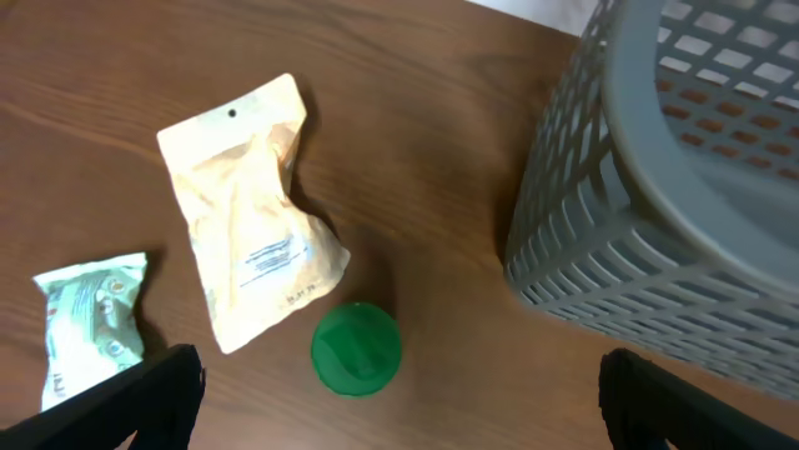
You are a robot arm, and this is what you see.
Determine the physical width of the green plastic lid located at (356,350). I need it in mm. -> I'd say 63 mm.
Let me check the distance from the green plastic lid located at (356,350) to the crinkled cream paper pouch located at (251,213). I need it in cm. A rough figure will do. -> I'd say 16 cm.
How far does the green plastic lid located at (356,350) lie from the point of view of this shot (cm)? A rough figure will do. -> Its depth is about 29 cm.
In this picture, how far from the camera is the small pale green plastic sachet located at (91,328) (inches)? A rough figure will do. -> I'd say 12 in.
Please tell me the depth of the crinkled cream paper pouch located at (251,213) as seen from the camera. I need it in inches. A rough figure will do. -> About 14 in.
